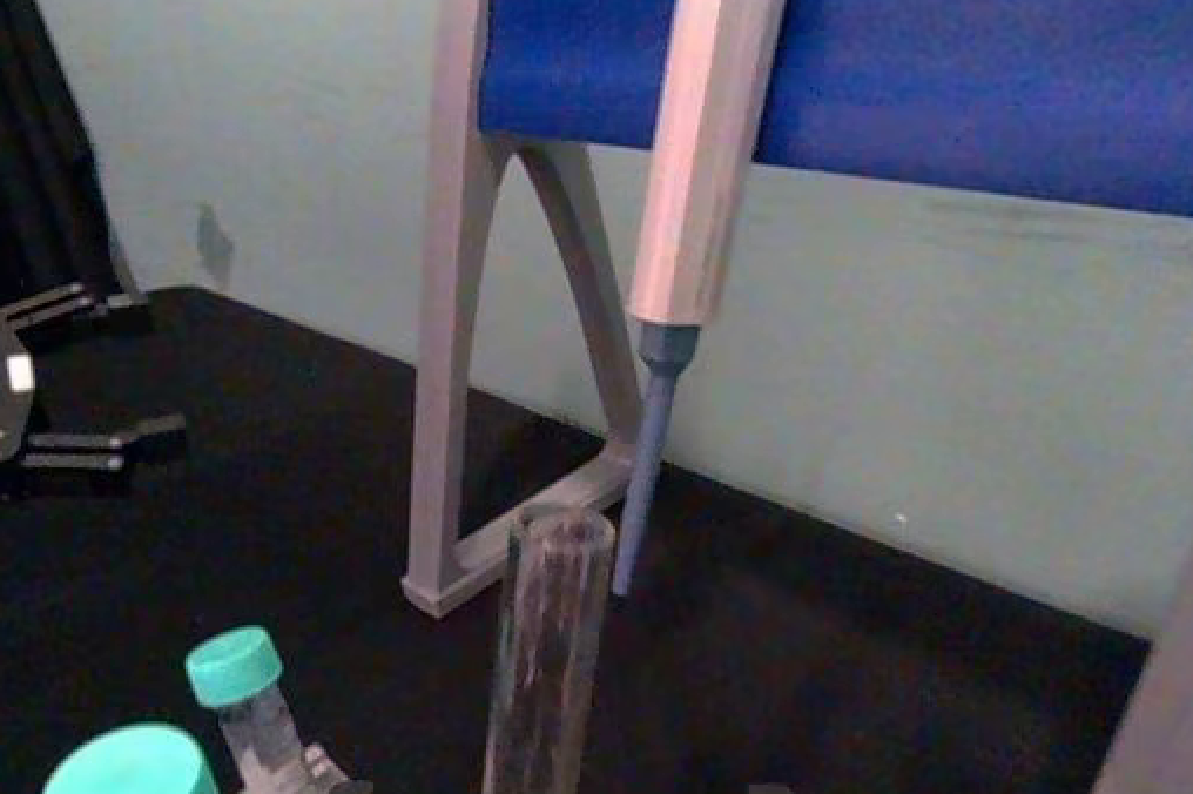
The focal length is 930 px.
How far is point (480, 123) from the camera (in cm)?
34.3
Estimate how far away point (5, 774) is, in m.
0.368
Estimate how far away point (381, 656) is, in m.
0.410
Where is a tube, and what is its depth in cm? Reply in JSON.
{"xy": [553, 602], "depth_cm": 15.3}
